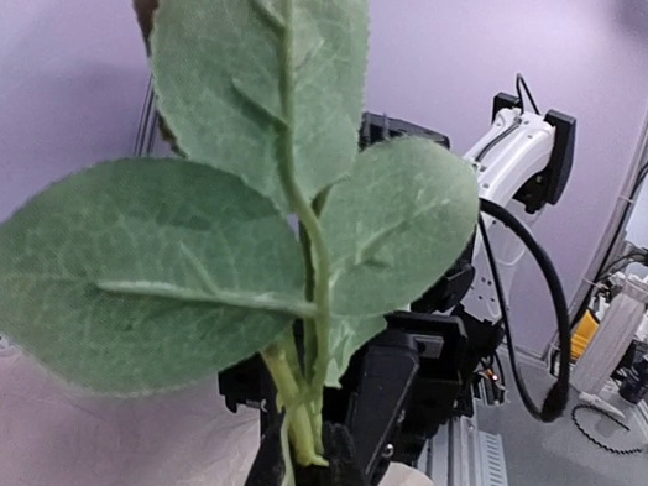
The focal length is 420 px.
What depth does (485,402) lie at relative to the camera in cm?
60.8

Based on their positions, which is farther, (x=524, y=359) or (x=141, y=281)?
(x=524, y=359)

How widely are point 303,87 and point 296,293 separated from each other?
3.4 cm

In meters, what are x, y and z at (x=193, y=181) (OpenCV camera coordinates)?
(-0.020, -0.009, 0.062)

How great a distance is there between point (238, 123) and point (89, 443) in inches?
15.80

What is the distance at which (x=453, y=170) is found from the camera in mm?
81

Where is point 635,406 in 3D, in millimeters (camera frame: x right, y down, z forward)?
(679, 359, 702)

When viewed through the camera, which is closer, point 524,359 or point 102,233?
point 102,233

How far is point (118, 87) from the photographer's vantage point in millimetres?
762

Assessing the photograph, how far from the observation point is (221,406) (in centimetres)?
44.4

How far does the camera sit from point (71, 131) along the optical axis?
685 millimetres

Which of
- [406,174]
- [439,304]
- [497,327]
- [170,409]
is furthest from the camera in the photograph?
[497,327]

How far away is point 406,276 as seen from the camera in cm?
7.9

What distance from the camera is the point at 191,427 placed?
397mm

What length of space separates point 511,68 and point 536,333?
53.9 cm

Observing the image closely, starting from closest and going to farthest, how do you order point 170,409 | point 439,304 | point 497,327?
point 439,304 < point 170,409 < point 497,327

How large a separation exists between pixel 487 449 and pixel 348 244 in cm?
55.8

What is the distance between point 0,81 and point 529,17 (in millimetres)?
933

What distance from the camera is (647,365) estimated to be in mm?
700

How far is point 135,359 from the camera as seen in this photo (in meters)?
0.063

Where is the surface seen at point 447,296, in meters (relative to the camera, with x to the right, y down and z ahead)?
(0.079, 0.034, 0.261)

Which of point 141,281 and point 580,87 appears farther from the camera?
point 580,87

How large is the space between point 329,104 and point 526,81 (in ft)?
2.598
